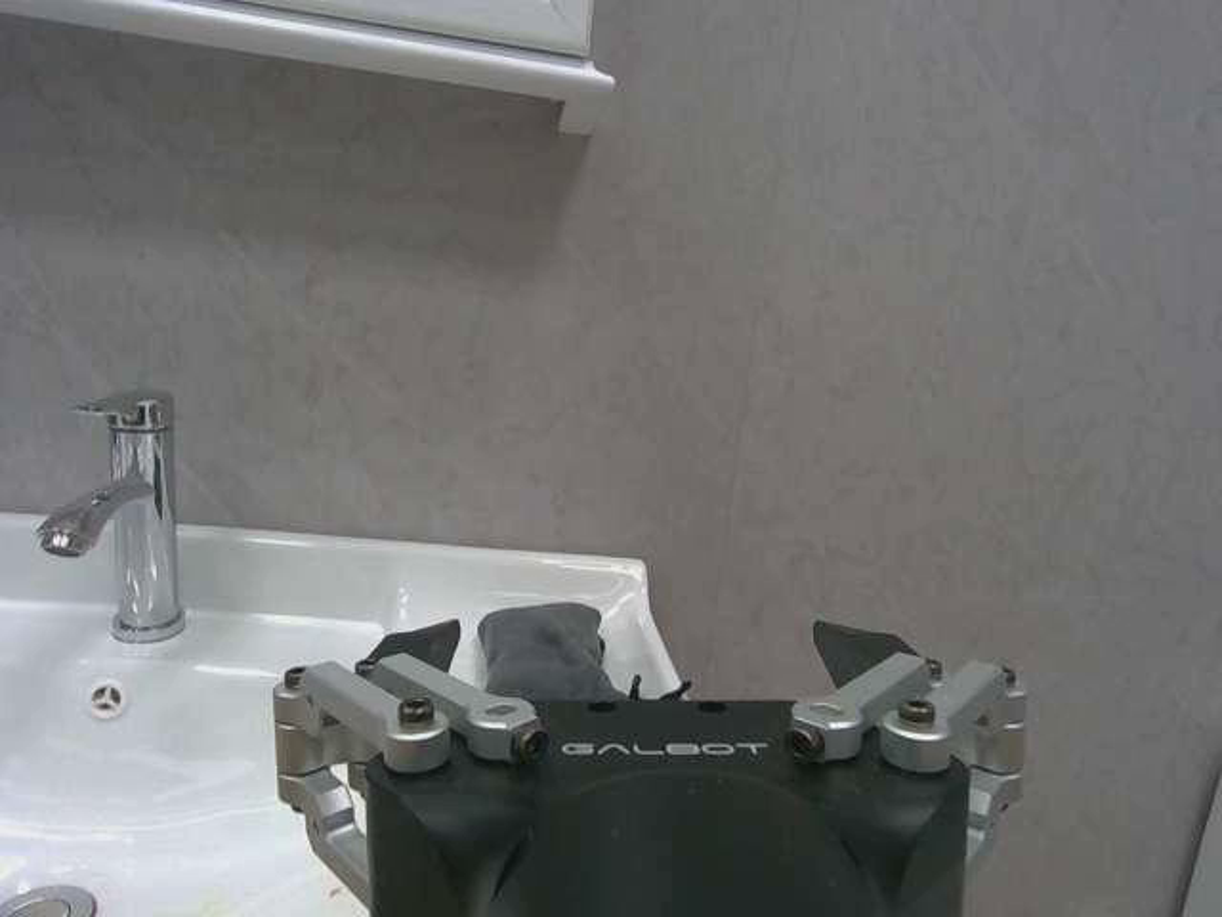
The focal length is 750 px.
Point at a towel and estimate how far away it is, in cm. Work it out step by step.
Position in the image: (543, 652)
Endpoints: (482, 655), (604, 651)
Size in the image = sqrt((604 - 482)**2 + (655 - 651)**2) = 122 px
Actual size ~ 9.0 cm
Depth = focal length * actual size / size in the image = 750 * 9.0 / 122 = 55.3 cm
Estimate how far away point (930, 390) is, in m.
0.70
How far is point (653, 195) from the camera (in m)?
0.64
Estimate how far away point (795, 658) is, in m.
0.74
